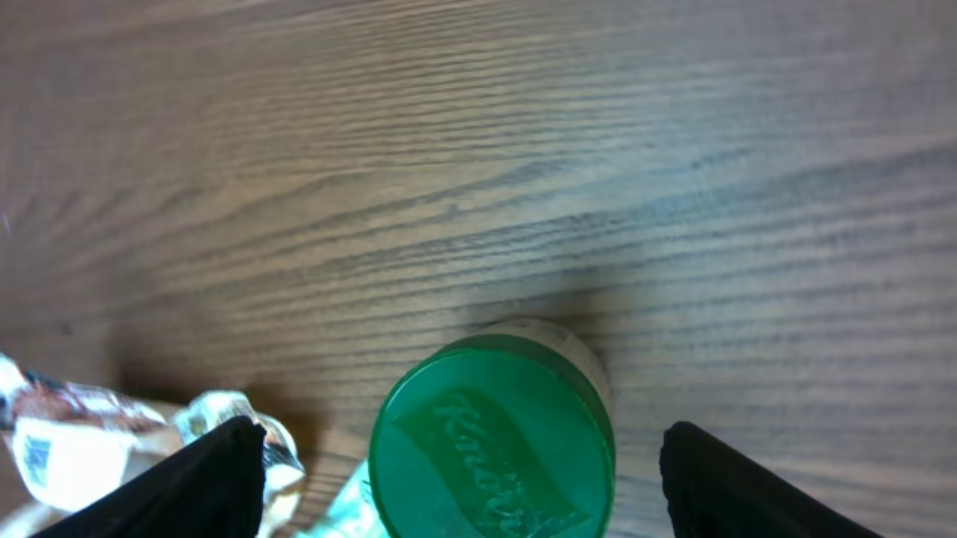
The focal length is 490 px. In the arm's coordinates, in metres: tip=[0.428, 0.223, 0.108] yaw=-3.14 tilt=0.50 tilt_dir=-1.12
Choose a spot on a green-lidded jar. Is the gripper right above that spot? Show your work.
Green-lidded jar: pixel (494, 447)
Spot straight below the gripper: (500, 407)
Offset right in the picture ≈ -0.001 m
Offset up in the picture ≈ -0.011 m
Picture right, in the arm's axes = (cos(yaw), sin(yaw)) = (cos(-3.14), sin(-3.14)) = (-1.000, -0.002)
Picture up, in the arm's axes = (-sin(yaw), cos(yaw)) = (0.002, -1.000)
Move = offset right × picture right + offset up × picture up = -0.001 × (-1.000, -0.002) + (-0.011) × (0.002, -1.000) = (0.001, 0.011) m
Target = tip + move = (0.428, 0.223) + (0.001, 0.011) = (0.429, 0.234) m
Length of the move = √(0.001² + 0.011²) = 0.011 m
Lined up (within 0.02 m)? 0.011 < 0.02, so yes
